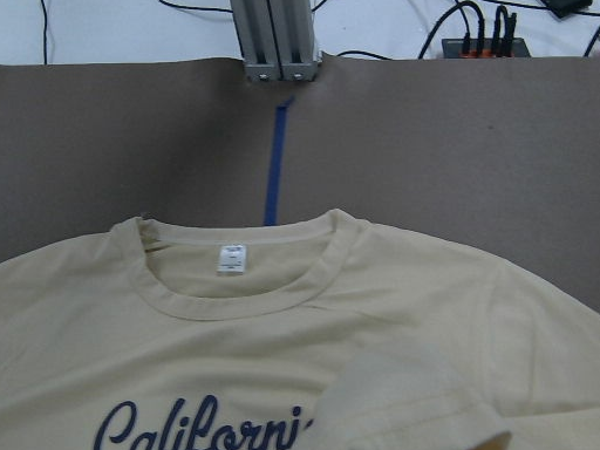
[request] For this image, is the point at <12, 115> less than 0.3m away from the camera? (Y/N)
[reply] N
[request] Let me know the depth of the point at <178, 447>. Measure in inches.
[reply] ~14.9in
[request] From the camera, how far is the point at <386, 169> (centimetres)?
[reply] ~46.2cm
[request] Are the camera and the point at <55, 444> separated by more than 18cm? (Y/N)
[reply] Y
